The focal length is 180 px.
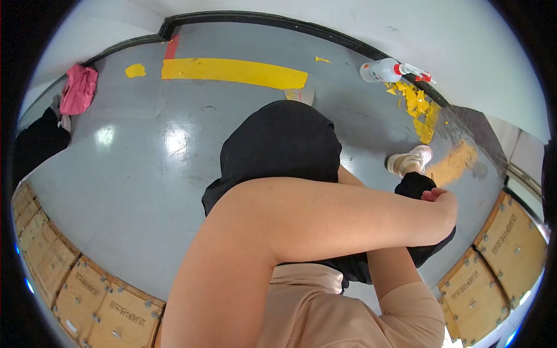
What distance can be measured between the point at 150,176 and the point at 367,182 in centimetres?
93.0

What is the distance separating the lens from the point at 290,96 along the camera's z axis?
510 millimetres

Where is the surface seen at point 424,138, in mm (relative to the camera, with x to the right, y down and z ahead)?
(619, -206, 590)

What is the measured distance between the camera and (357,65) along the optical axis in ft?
1.52

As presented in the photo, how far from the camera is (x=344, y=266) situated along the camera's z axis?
37.2 cm

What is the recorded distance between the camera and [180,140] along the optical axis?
57.1 centimetres

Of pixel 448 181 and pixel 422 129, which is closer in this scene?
pixel 422 129

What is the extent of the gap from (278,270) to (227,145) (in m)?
0.25

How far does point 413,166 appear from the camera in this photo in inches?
20.80

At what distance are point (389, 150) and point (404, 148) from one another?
8.3cm

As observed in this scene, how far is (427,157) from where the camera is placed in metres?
0.57

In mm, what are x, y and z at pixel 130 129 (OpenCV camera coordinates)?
(-683, -247, 535)

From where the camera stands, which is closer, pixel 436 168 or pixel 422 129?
pixel 422 129

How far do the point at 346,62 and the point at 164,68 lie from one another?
2.102 ft

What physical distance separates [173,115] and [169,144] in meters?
0.12

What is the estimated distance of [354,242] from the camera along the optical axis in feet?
0.41

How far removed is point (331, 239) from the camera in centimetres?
12.1

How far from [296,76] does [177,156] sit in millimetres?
523

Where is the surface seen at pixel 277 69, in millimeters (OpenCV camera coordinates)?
(-23, -362, 474)

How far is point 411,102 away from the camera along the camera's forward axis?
0.51 m
